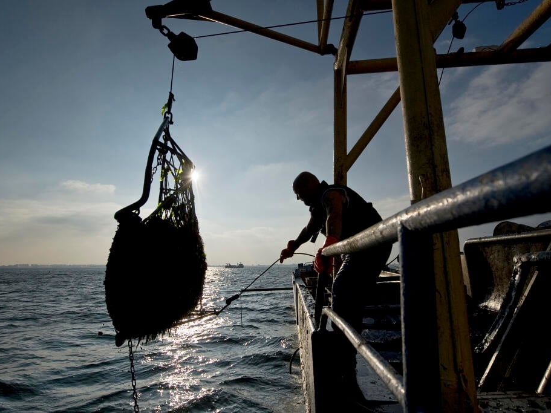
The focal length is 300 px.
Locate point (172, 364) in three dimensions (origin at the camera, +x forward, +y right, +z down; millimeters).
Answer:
(9043, -3135, 4805)

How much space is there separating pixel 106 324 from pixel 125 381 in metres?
9.89

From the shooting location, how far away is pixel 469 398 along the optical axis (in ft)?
5.59

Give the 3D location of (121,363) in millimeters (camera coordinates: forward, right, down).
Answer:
(9662, -4978, 5078)

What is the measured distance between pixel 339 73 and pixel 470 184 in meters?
4.76

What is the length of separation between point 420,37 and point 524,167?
2085 millimetres

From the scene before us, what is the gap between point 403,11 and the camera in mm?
2111

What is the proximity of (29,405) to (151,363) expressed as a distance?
2.99 m

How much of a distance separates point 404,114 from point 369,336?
8.81ft

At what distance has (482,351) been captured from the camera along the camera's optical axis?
9.37ft

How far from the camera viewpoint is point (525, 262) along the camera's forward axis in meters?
3.06

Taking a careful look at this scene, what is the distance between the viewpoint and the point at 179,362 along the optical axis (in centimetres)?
925

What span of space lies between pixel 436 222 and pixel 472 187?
0.16m

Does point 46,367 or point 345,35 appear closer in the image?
point 345,35

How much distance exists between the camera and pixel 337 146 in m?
4.77

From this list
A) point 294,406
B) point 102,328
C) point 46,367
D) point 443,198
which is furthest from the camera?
point 102,328

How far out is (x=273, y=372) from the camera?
7.93 m

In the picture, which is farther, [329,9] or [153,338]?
[329,9]

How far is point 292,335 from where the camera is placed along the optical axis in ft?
37.8

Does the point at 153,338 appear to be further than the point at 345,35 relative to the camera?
No

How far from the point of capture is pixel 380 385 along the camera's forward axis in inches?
101

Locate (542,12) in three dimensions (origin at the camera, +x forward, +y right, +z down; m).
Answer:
(3.68, 3.28, -2.38)

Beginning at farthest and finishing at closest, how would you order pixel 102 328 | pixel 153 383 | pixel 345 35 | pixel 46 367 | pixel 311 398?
pixel 102 328
pixel 46 367
pixel 153 383
pixel 345 35
pixel 311 398
